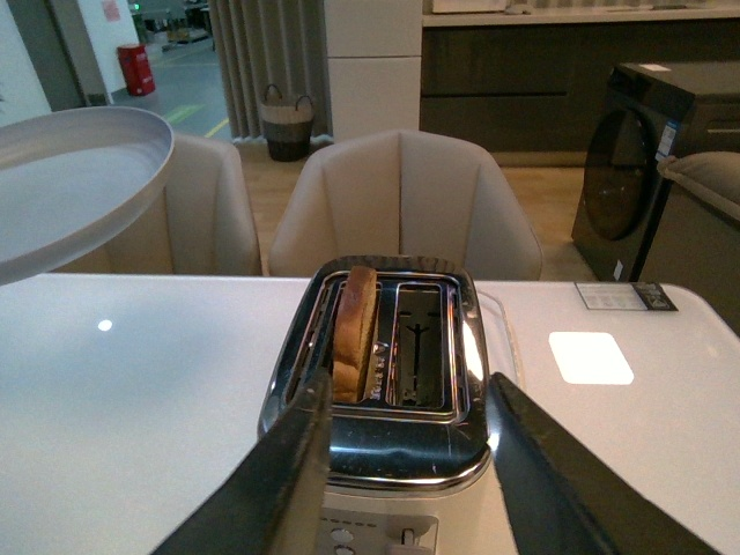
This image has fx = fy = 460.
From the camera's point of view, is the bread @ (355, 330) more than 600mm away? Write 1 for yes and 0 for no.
0

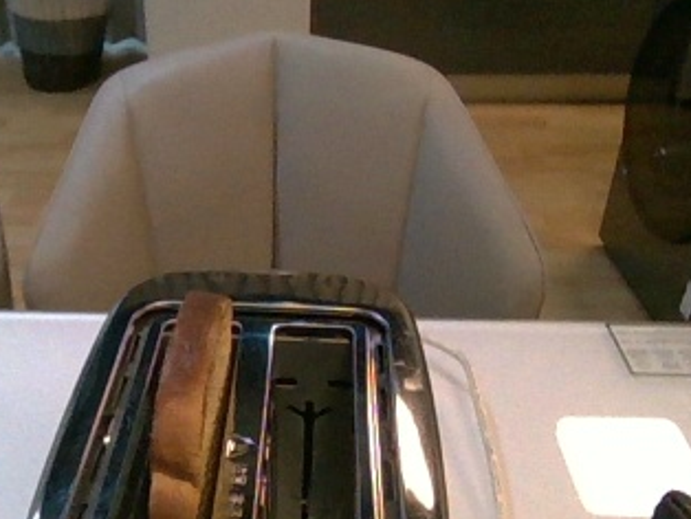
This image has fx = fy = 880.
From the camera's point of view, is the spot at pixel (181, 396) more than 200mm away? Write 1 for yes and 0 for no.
1

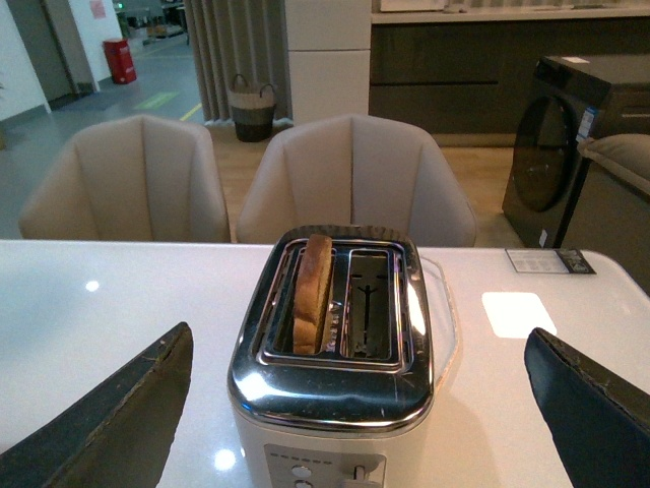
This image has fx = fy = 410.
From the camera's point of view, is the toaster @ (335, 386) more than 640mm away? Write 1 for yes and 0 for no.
0

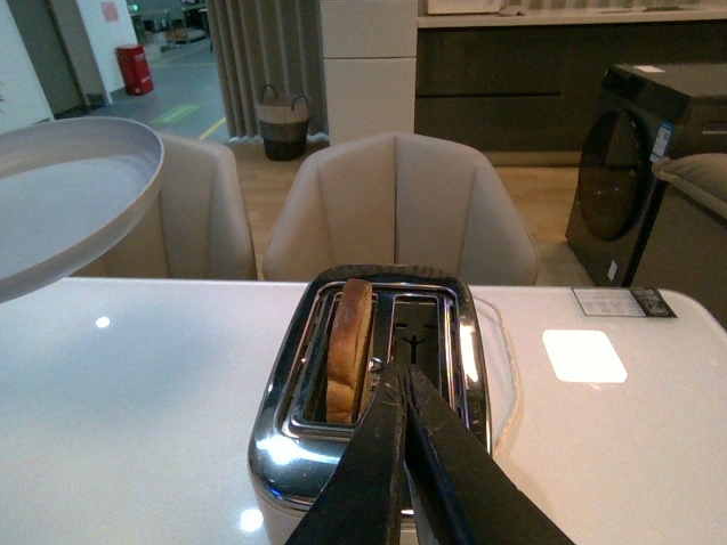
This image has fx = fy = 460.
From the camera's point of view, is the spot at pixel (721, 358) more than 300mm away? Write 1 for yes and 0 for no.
1

